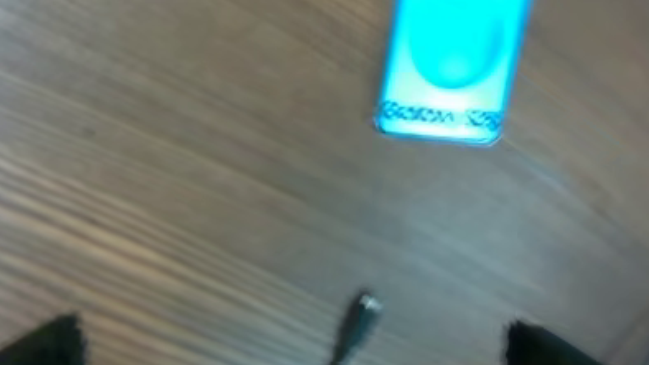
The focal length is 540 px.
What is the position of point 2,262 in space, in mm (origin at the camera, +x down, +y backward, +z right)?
(34, -220, -136)

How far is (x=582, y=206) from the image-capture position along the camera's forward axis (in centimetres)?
32.1

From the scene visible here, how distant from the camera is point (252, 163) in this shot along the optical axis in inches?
9.59

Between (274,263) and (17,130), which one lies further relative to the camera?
(274,263)

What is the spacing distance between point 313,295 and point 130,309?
0.089m

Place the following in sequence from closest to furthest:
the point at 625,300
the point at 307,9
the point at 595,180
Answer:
the point at 307,9 → the point at 595,180 → the point at 625,300

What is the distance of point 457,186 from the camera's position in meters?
0.286

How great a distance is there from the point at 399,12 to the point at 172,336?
187mm

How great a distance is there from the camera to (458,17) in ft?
0.814

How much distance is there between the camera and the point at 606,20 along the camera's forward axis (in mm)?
286

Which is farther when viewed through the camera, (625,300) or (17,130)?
(625,300)

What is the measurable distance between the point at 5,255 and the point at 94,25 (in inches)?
4.07

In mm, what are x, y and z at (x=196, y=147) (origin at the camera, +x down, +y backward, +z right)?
(-16, -232, -56)

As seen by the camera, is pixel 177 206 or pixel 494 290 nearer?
pixel 177 206

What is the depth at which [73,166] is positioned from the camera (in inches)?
8.57

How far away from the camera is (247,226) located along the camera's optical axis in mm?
253

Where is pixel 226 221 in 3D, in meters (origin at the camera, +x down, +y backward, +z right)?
(0.018, -0.248, -0.046)

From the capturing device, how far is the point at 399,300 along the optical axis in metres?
0.297

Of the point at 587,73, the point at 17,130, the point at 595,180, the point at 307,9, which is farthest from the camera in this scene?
the point at 595,180

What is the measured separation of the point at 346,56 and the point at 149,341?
163 mm

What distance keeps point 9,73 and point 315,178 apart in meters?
0.136

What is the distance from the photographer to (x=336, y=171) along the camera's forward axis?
26.0 centimetres

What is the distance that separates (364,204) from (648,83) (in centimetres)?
18.4
